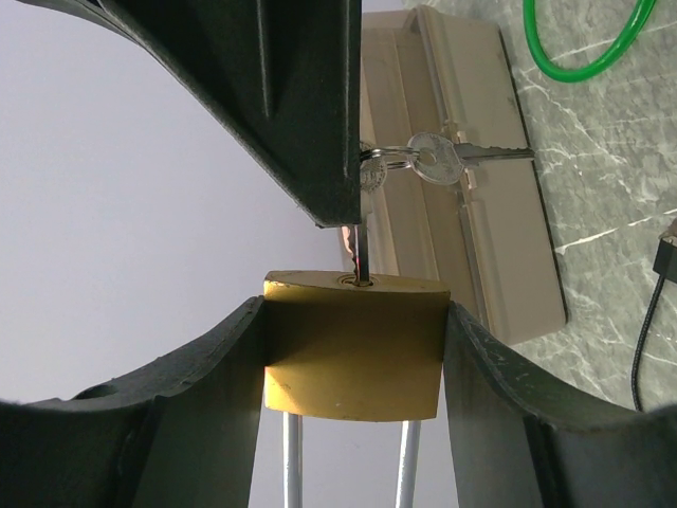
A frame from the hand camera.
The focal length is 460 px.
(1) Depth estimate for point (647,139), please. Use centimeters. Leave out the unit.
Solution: 37.9
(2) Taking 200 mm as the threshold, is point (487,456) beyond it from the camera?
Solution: No.
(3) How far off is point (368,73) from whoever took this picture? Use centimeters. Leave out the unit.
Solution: 52.4
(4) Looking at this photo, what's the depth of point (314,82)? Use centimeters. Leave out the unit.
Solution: 12.3
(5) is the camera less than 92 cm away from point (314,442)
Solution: Yes.
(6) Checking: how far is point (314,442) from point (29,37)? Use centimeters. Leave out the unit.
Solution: 74.4
